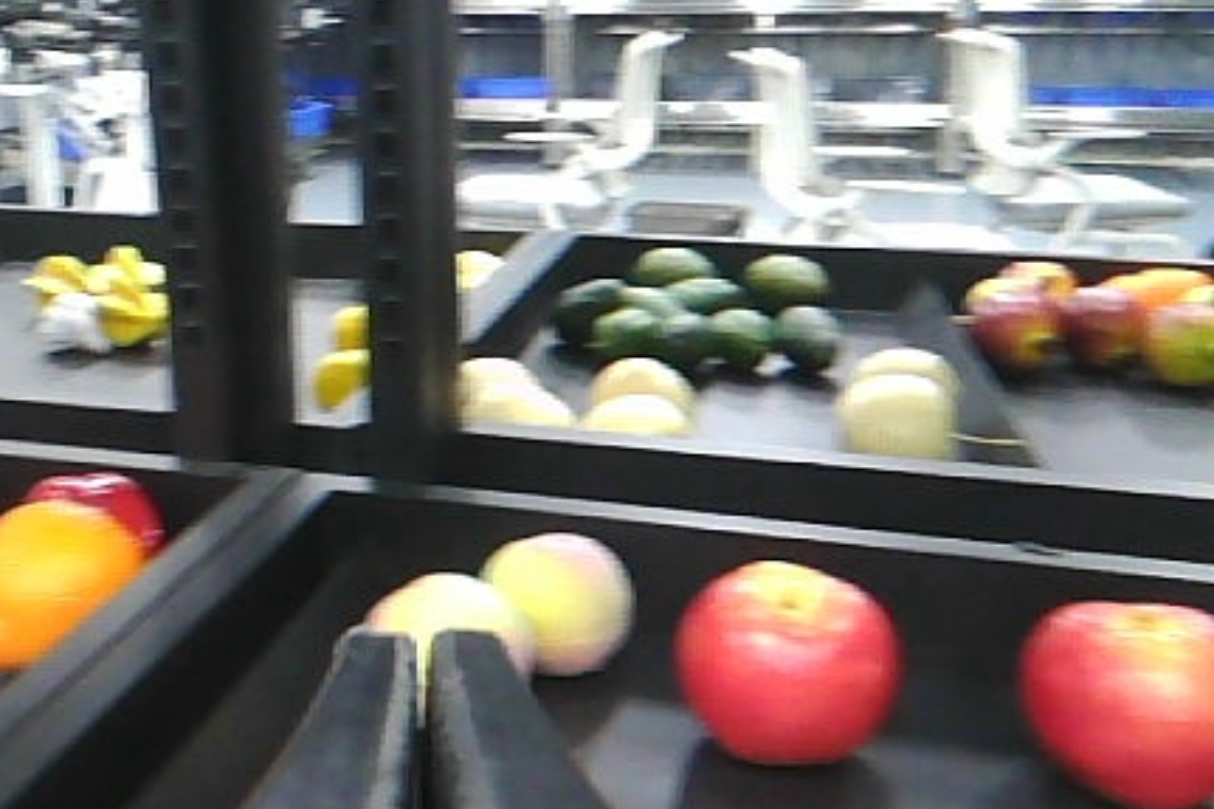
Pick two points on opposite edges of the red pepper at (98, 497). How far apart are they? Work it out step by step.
Real span: about 7.4 cm
Opposite edges: (49, 476), (161, 524)
Apparent span = sqrt((161 - 49)^2 + (524 - 476)^2) = 122 px
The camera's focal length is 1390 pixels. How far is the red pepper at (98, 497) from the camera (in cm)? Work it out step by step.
Distance from the camera = focal length * real span / apparent span = 1390 * 7.4 / 122 = 84.3 cm
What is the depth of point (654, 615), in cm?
78.8
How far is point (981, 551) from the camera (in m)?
0.736
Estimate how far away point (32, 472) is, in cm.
90.1
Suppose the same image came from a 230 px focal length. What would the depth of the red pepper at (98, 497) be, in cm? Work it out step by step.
Distance from the camera = focal length * real span / apparent span = 230 * 7.4 / 122 = 14.0 cm
